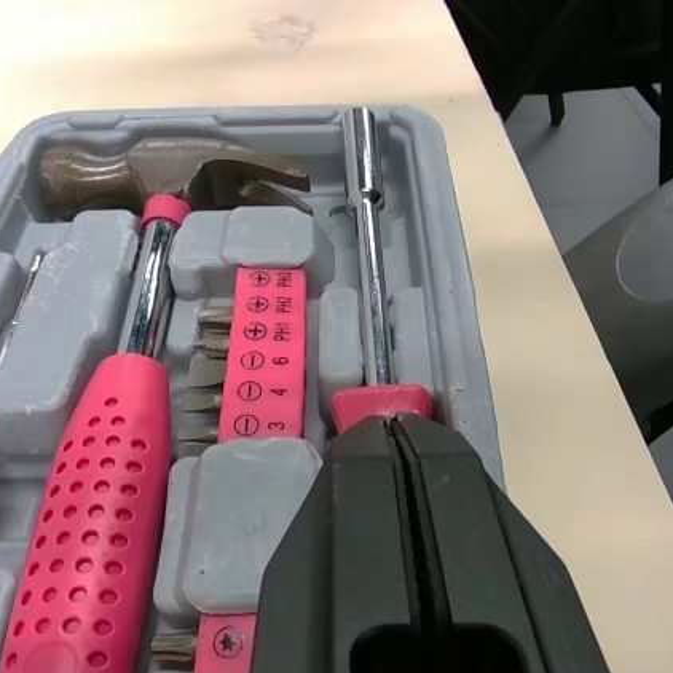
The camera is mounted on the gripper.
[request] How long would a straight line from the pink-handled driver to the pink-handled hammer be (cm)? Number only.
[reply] 8.2
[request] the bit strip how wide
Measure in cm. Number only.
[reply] 1.4
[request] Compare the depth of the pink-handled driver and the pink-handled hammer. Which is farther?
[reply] pink-handled driver
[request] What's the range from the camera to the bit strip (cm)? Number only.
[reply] 12.0
